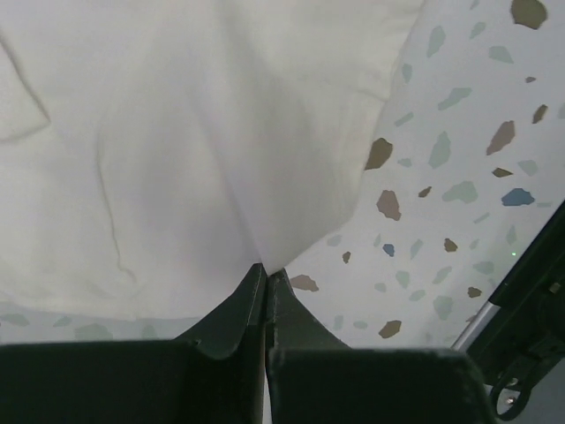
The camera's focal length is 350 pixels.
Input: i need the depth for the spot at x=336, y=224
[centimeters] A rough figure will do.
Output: Approximately 21 cm.
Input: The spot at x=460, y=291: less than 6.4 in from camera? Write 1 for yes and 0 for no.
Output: 0
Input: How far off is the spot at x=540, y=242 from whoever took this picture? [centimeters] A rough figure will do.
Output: Roughly 23 cm.
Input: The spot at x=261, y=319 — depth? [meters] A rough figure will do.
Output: Close to 0.09 m.
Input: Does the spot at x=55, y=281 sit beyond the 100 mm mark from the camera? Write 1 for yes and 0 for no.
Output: 1
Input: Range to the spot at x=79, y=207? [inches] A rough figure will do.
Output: Close to 8 in.
